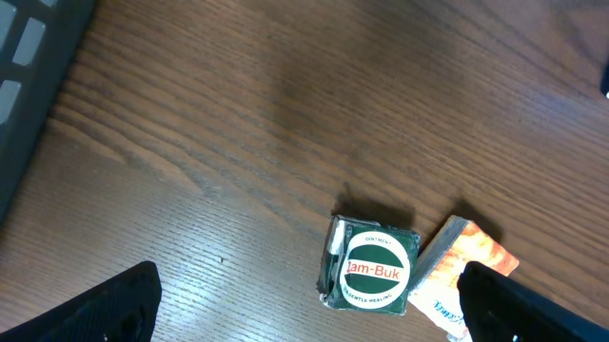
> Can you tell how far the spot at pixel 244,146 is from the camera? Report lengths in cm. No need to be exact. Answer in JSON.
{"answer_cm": 23}
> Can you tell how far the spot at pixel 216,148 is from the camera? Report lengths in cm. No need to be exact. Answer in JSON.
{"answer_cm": 23}
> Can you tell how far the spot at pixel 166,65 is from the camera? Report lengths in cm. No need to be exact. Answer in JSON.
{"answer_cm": 23}
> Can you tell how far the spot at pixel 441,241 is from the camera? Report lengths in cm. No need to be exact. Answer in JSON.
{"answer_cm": 23}
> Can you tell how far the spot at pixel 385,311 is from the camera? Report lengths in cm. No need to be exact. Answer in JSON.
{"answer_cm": 22}
